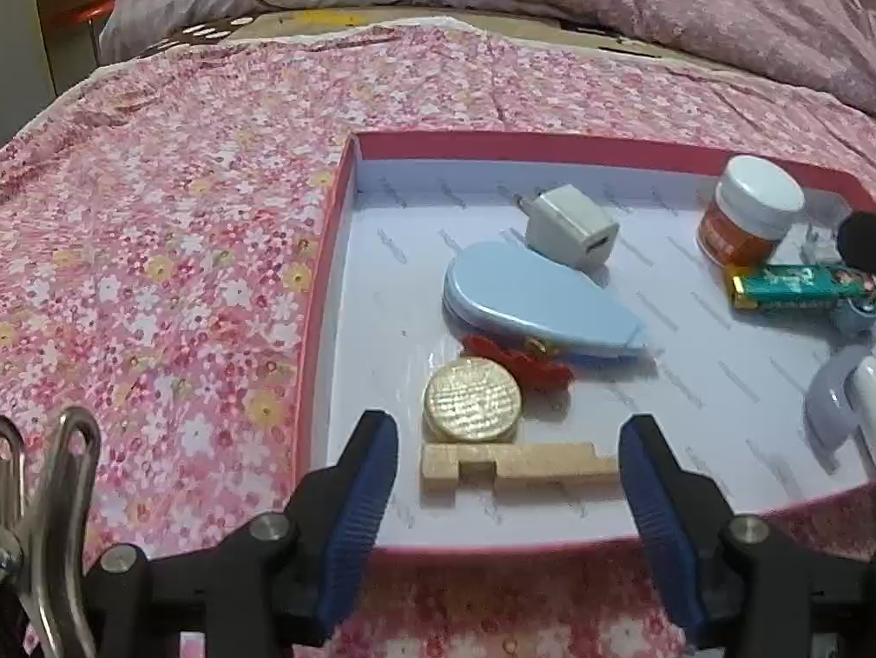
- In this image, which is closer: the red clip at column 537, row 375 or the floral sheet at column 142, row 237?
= red clip
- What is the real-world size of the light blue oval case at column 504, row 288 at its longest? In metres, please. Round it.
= 0.07
